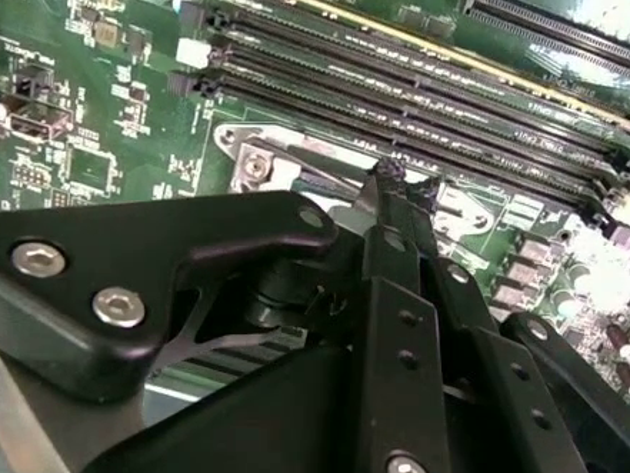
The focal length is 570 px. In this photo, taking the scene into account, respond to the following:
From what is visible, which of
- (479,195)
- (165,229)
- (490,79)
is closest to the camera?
(165,229)

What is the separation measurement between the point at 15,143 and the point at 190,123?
66mm

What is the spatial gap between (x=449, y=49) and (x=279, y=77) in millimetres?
59

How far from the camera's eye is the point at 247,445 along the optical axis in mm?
67

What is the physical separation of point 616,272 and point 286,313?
0.154 m

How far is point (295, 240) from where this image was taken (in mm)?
105

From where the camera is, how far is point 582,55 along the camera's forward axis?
0.532 ft

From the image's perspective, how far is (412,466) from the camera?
63 mm

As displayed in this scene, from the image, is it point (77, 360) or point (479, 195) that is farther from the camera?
point (479, 195)

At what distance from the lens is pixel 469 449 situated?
0.262 feet

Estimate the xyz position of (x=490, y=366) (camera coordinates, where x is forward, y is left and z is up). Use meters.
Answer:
(0.089, -0.028, -0.021)

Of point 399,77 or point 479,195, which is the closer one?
point 399,77

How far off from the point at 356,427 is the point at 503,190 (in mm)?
148

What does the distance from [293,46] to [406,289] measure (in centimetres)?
10.1

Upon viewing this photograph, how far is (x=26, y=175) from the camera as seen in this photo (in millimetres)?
214

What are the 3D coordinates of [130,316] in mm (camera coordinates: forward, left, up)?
(73, 23, -10)

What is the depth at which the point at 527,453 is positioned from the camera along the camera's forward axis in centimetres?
7.3

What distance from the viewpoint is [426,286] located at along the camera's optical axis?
0.393 feet

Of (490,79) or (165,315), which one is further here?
(490,79)

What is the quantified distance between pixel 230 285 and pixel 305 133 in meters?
0.095

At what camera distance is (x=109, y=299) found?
0.073 meters

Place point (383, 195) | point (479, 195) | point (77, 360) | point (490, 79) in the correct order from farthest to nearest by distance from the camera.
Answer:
point (479, 195), point (490, 79), point (383, 195), point (77, 360)

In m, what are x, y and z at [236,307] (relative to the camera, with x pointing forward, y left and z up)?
(0.109, 0.015, -0.014)
